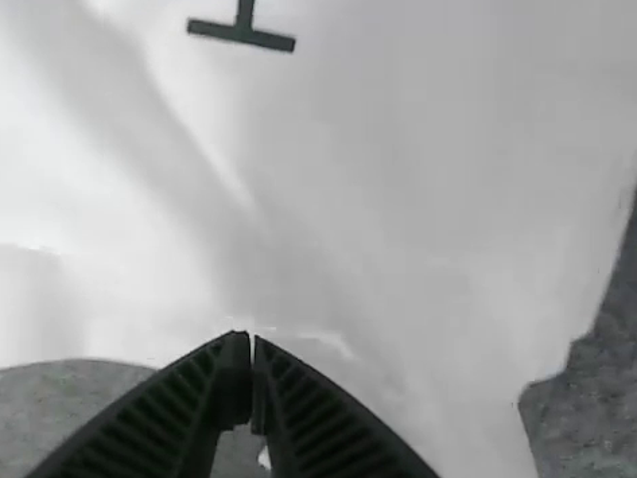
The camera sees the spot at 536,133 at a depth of 11.7 cm.
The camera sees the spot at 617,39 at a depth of 10.7 cm.
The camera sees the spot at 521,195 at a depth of 12.4 cm.
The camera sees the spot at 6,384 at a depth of 16.1 cm.
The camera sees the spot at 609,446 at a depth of 15.5 cm.
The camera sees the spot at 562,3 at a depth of 10.5 cm.
